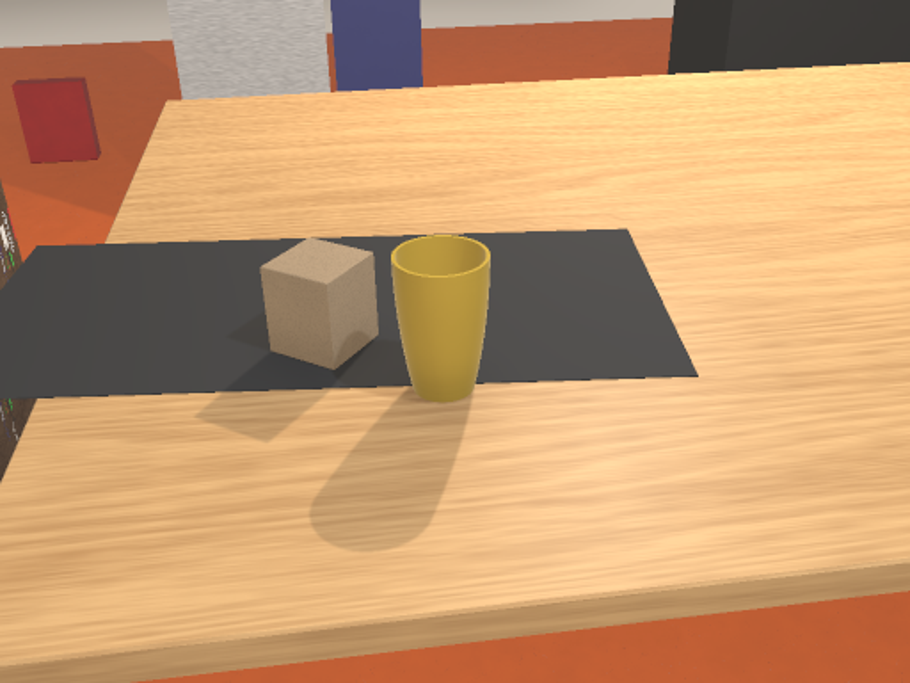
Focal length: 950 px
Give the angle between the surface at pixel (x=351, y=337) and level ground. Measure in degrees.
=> 90 degrees
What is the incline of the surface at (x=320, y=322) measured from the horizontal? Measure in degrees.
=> 90 degrees
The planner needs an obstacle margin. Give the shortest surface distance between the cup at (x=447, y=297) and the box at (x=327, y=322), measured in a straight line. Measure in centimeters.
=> 5.5 centimeters
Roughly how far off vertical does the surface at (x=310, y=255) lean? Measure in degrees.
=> 90 degrees
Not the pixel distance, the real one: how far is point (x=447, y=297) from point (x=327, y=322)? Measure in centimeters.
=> 12.7 centimeters
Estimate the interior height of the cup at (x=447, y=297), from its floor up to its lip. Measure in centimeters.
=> 11.2 centimeters
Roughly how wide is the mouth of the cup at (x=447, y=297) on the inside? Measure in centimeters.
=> 6.8 centimeters
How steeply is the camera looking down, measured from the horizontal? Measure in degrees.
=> 30 degrees
